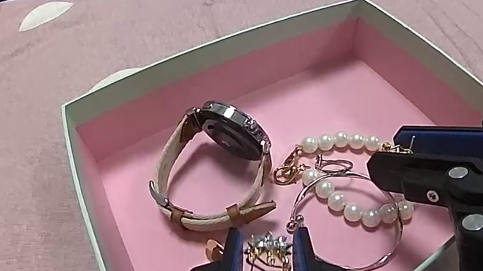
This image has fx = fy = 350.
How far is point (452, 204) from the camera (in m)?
0.097
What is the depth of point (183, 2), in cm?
29.5
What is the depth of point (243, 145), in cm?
16.9
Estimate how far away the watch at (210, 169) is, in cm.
16.3
